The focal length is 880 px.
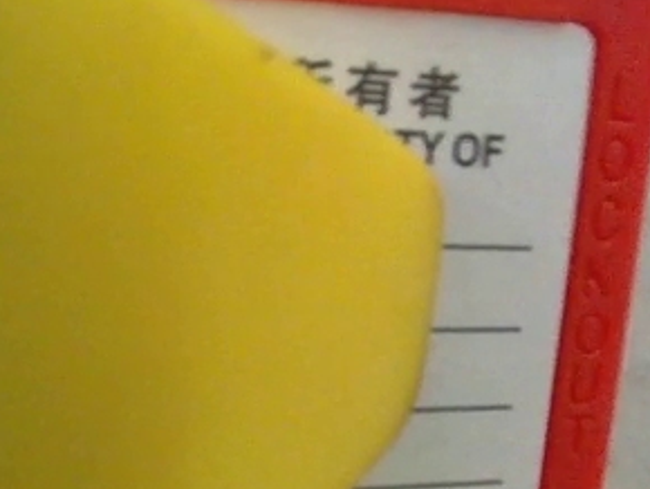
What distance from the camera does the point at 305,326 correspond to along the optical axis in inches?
1.57

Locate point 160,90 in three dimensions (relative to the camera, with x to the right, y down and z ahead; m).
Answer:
(-0.006, -0.006, 0.033)

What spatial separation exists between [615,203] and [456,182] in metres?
0.011

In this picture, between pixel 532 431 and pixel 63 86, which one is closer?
pixel 63 86

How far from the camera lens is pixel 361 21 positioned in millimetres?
48

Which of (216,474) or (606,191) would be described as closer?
(216,474)

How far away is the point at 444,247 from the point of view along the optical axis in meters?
0.052

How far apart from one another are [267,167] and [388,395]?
0.049 feet

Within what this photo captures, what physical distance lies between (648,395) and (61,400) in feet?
1.277

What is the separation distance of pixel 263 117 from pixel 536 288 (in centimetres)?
2.5

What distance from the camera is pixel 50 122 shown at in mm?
29

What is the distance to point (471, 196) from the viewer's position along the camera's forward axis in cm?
5.2

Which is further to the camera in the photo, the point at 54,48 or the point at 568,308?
the point at 568,308

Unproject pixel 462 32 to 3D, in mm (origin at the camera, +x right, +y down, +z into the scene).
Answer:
(8, -12, 50)

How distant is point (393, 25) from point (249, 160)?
0.053 ft

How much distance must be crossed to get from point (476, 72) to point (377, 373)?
0.018m

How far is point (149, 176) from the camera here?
32mm

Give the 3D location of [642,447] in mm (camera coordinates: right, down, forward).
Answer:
(130, 84, 367)

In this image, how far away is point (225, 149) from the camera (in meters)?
0.035

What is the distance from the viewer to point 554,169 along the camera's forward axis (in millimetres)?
54

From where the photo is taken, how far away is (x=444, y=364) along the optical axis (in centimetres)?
5.3
